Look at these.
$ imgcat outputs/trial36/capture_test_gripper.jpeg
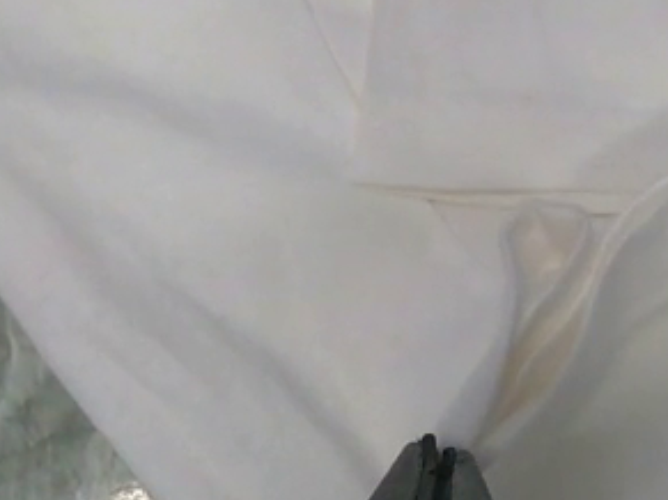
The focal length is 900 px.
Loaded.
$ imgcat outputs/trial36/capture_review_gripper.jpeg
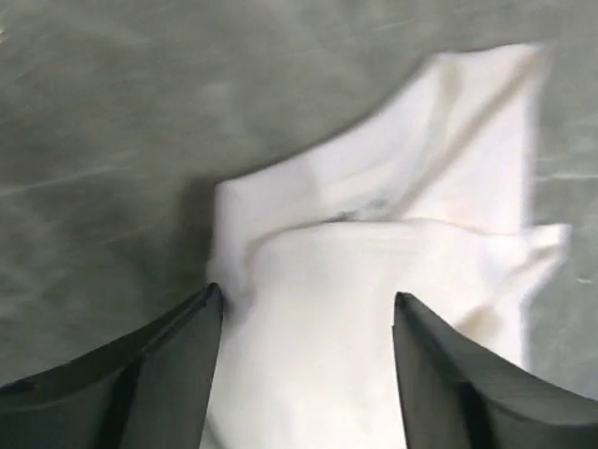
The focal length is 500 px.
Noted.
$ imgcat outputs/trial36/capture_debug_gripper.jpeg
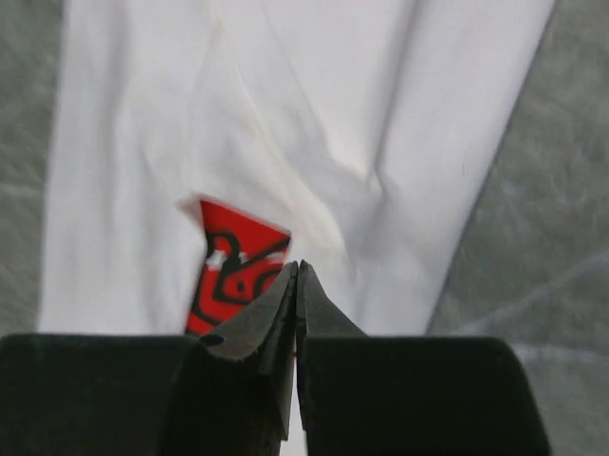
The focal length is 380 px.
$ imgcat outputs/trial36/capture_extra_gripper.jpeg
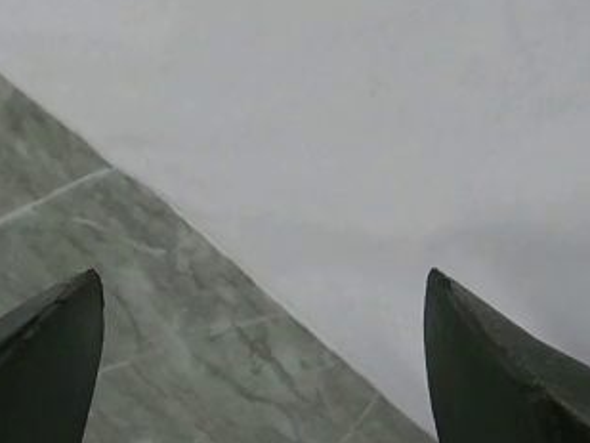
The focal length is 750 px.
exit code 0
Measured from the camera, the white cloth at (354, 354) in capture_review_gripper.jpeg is 0.27 m away.
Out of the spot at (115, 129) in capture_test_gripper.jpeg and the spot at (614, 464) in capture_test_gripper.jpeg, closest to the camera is the spot at (614, 464) in capture_test_gripper.jpeg.
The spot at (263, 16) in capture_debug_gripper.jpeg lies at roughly 0.19 m from the camera.
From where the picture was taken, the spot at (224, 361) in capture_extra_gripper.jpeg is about 0.29 m away.
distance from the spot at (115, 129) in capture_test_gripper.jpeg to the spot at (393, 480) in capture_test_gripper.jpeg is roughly 0.15 m
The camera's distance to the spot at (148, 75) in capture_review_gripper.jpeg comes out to 0.16 m.
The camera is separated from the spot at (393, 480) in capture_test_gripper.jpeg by 0.12 m.
